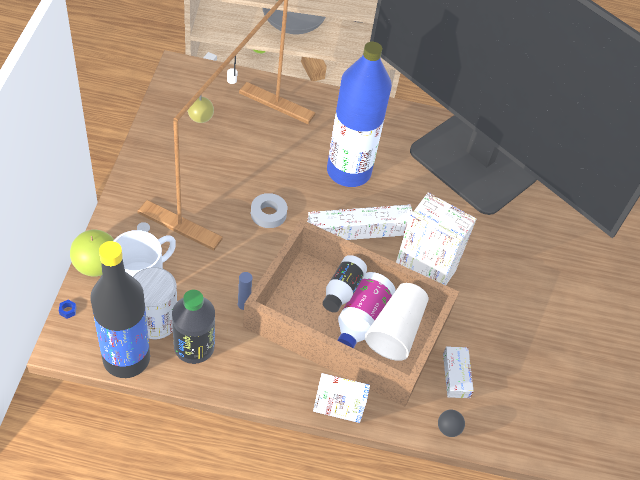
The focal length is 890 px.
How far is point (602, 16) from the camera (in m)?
1.362
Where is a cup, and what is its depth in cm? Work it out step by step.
Pixel: (398, 323)
Opposite edges: (379, 354), (424, 291)
Apparent size = √((424 − 379)² + (354 − 291)²) = 77 px
Actual size ≈ 12.7 cm
Distance from the camera = focal length × actual size ÷ apparent size = 890 × 12.7 ÷ 77 = 146.8 cm
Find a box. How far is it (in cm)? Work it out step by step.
Pixel: (435, 239)
Opposite edges: (407, 225), (463, 251)
Apparent size = √((463 − 407)² + (251 − 225)²) = 62 px
Actual size ≈ 10.2 cm
Distance from the camera = focal length × actual size ÷ apparent size = 890 × 10.2 ÷ 62 = 146.4 cm
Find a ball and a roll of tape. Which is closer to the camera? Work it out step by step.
Ball: at (451, 423), depth ≈ 139.5 cm
Roll of tape: at (268, 218), depth ≈ 162.1 cm
Comparison: 139.5 < 162.1
Closer to the camera: ball
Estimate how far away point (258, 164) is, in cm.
171.9
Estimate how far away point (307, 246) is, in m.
1.585
